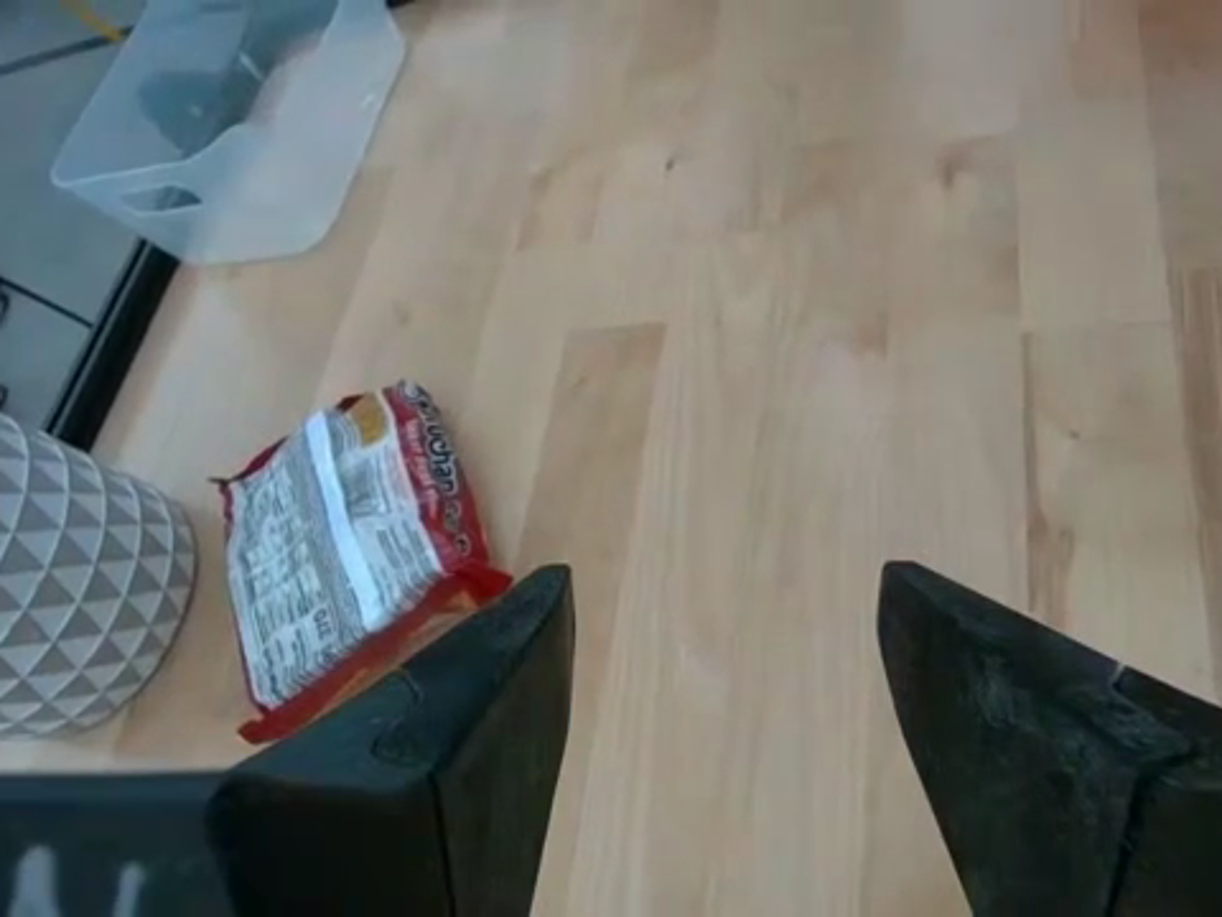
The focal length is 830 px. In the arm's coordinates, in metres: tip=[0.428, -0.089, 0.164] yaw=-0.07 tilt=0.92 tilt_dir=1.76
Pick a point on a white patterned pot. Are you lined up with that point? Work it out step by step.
White patterned pot: at (14, 594)
Spot straight below the gripper: (870, 795)
Gap right in the image: about -0.303 m
Gap up in the image: about 0.075 m
Image right, in the arm's axes = (cos(yaw), sin(yaw)) = (cos(-0.07), sin(-0.07)) = (0.998, -0.070)
Image up, in the arm's axes = (-sin(yaw), cos(yaw)) = (0.070, 0.998)
Move = gap right * image right + gap up * image up = -0.303 * (0.998, -0.070) + 0.075 * (0.070, 0.998) = (-0.297, 0.096) m
Target = tip + move = (0.428, -0.089) + (-0.297, 0.096) = (0.131, 0.007) m
Distance to move = sqrt((-0.297)^2 + 0.096^2) = 0.312 m
Lined up (within 0.02 m)? 0.312 >= 0.02, so no
